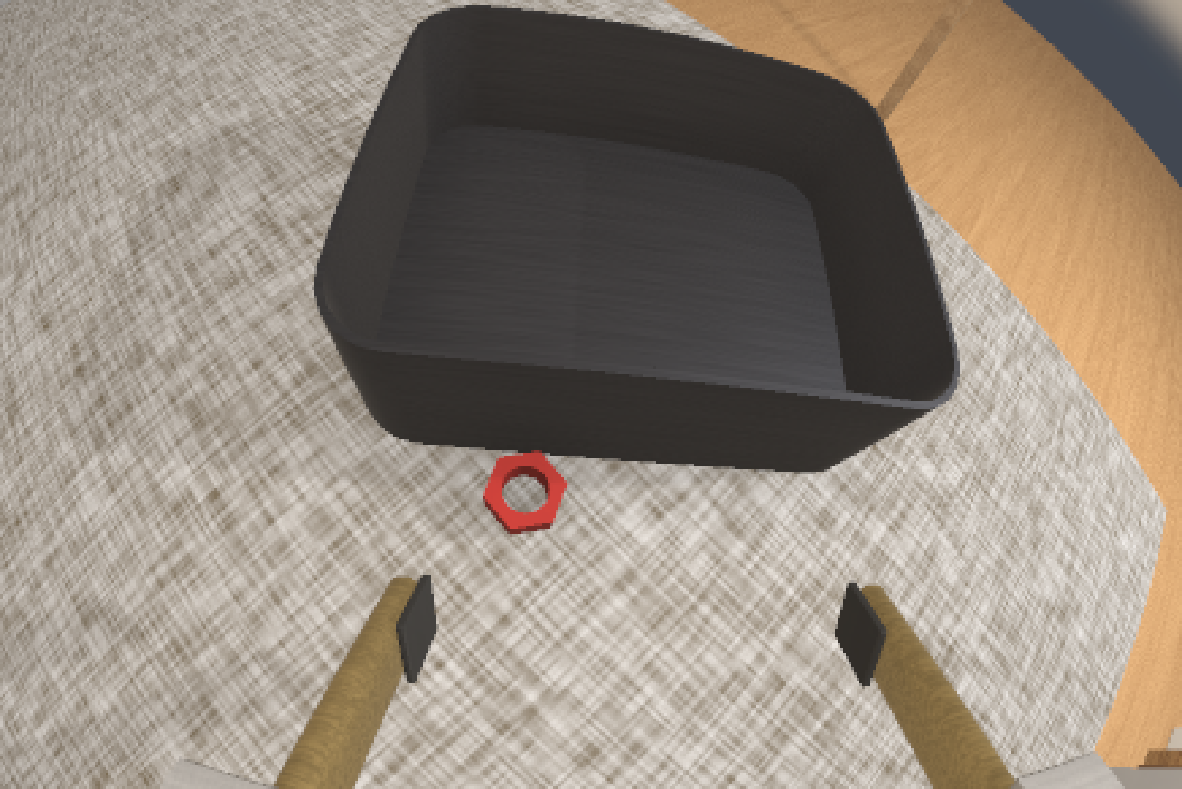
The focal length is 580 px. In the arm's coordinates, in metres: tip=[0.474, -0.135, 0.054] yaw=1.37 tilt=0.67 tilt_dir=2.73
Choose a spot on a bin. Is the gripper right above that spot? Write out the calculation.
Bin: pixel (630, 253)
Going straight down, the gripper lands at: (590, 619)
Gap right in the picture ≈ 0.011 m
Gap up in the picture ≈ 0.156 m
Picture right, in the arm's axes = (cos(yaw), sin(yaw)) = (cos(1.37), sin(1.37)) = (0.199, 0.980)
Picture up, in the arm's axes = (-sin(yaw), cos(yaw)) = (-0.980, 0.199)
Move = gap right × picture right + gap up × picture up = 0.011 × (0.199, 0.980) + 0.156 × (-0.980, 0.199) = (-0.151, 0.042) m
Goal = tip + move = (0.474, -0.135) + (-0.151, 0.042) = (0.323, -0.093) m
Distance to move = √((-0.151)² + 0.042²) = 0.157 m
Lined up (within 0.02 m)? 0.157 ≥ 0.02, so no
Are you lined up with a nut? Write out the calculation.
Nut: pixel (524, 470)
Going straight down, the gripper lands at: (590, 619)
Gap right in the picture ≈ -0.027 m
Gap up in the picture ≈ 0.051 m
Picture right, in the arm's axes = (cos(yaw), sin(yaw)) = (cos(1.37), sin(1.37)) = (0.199, 0.980)
Picture up, in the arm's axes = (-sin(yaw), cos(yaw)) = (-0.980, 0.199)
Move = gap right × picture right + gap up × picture up = -0.027 × (0.199, 0.980) + 0.051 × (-0.980, 0.199) = (-0.055, -0.016) m
Goal = tip + move = (0.474, -0.135) + (-0.055, -0.016) = (0.419, -0.151) m
Distance to move = √((-0.055)² + (-0.016)²) = 0.057 m
Lined up (within 0.02 m)? 0.057 ≥ 0.02, so no
